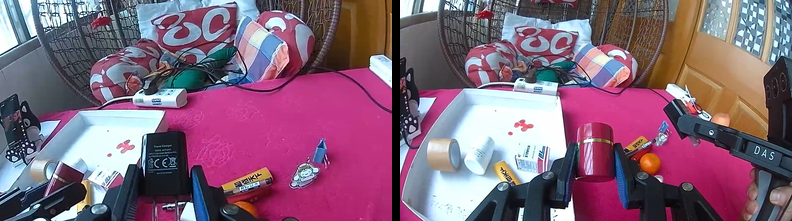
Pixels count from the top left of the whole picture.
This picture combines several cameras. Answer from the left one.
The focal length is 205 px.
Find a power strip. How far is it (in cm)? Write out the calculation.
Position in the image: (160, 97)
Edge pixels: (132, 98), (187, 98)
Size in pixels = 187 - 132 = 55 px
Real size ≈ 12.4 cm
Distance from the camera = focal length * real size / size in pixels = 205 * 12.4 / 55 = 46.2 cm
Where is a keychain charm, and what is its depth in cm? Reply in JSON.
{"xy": [304, 175], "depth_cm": 19.3}
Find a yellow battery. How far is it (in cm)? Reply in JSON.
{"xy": [248, 184], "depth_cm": 20.3}
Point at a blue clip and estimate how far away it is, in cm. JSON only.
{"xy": [319, 151], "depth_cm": 20.2}
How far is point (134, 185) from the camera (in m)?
0.10
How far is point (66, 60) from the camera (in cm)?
59.3
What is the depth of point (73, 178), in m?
0.16
